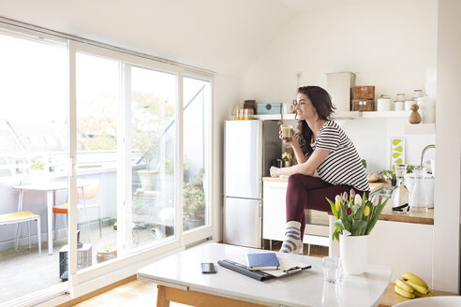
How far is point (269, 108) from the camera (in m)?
5.13
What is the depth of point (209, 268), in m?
1.92
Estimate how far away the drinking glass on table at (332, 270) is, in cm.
175.8
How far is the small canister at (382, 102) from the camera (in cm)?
448.4
